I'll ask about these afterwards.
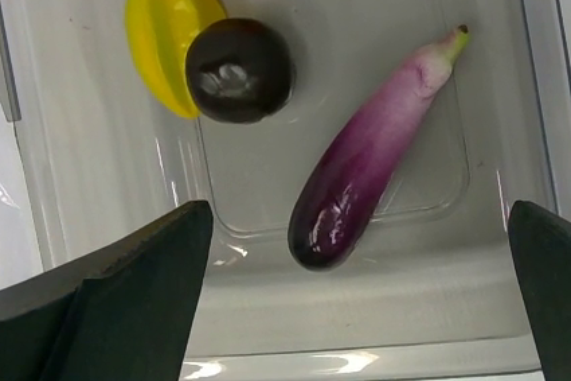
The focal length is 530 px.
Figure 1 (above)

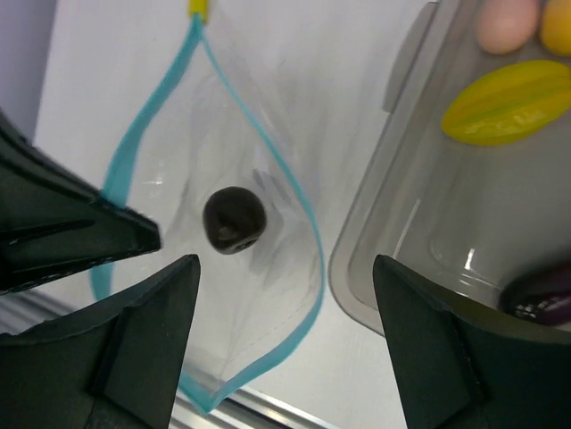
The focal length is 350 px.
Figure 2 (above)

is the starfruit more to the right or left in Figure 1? left
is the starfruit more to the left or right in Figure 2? right
